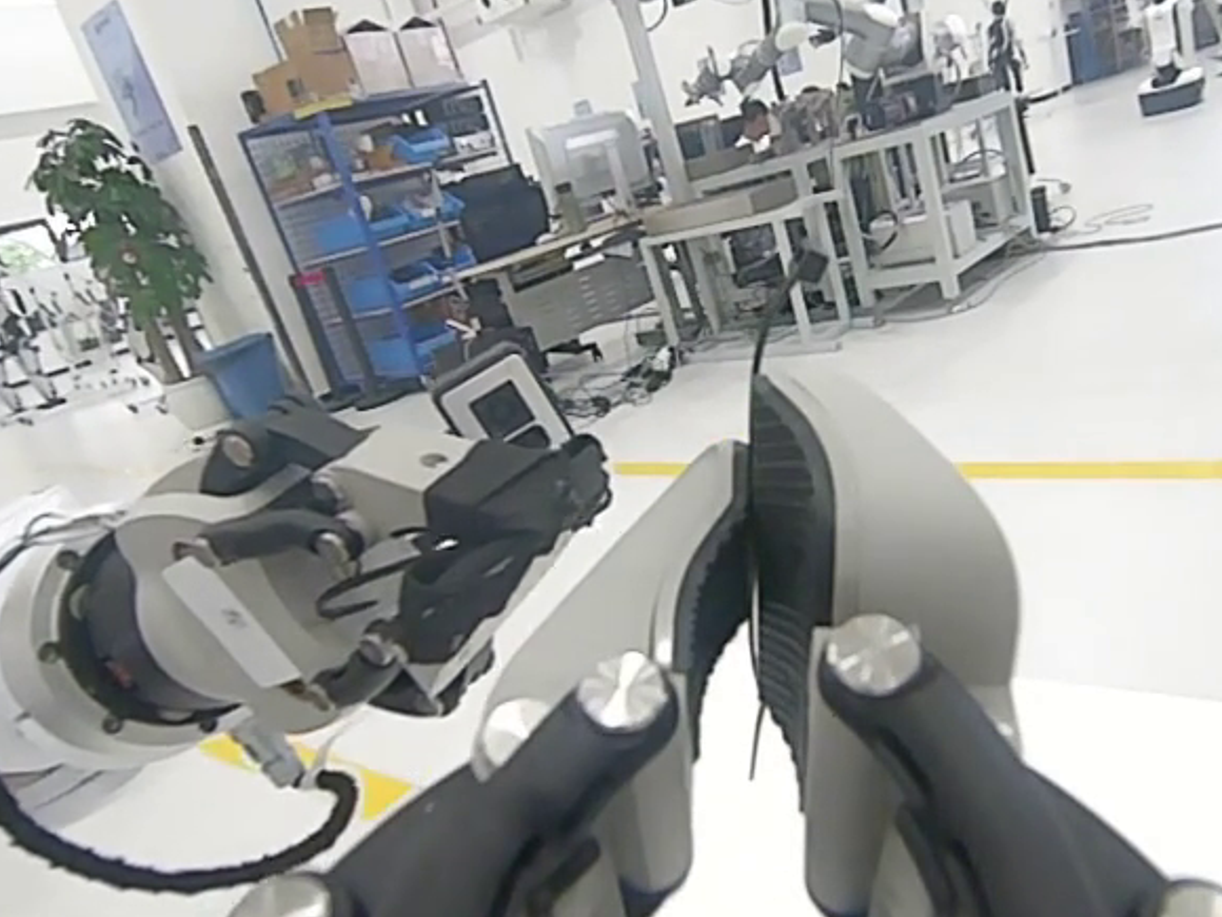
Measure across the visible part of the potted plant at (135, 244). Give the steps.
Physical size ≈ 104.9 cm
Edges: (56, 129), (193, 329)
Size in pixels = √((193 − 56)² + (329 − 129)²) = 242 px
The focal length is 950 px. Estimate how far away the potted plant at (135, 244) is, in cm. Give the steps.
Distance from the camera = focal length × physical size / size in pixels = 950 × 104.9 / 242 = 411.8 cm
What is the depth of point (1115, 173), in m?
5.053
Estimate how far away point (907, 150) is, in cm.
397.3
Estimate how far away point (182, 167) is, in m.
4.077
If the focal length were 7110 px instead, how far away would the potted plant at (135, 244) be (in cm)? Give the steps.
Distance from the camera = focal length × physical size / size in pixels = 7110 × 104.9 / 242 = 3082.0 cm
